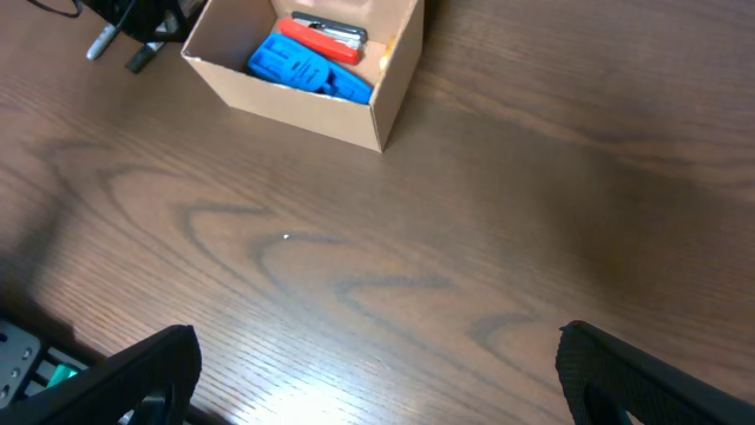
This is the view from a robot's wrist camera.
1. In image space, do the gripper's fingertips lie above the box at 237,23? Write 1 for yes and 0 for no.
0
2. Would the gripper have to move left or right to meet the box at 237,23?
left
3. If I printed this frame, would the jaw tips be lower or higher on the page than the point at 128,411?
higher
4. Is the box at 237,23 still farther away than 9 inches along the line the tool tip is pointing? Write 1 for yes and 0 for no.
1
